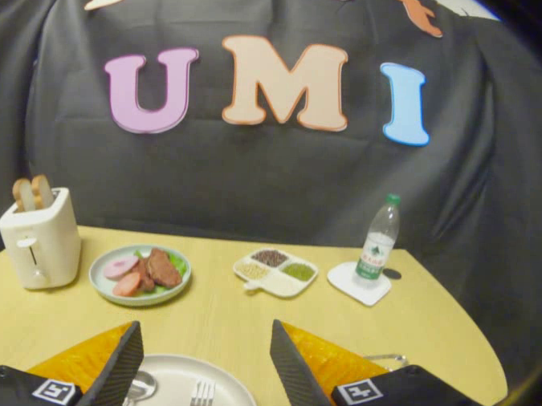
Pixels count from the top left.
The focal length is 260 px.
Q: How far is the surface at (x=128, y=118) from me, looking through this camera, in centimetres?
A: about 66.2 cm
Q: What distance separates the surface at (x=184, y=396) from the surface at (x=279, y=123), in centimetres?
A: about 72.3 cm
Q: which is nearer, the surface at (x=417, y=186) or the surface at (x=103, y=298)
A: the surface at (x=103, y=298)
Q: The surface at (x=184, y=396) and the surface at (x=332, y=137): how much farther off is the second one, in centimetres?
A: about 50.4 cm
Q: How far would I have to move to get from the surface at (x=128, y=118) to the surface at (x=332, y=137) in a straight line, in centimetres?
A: about 59.6 cm
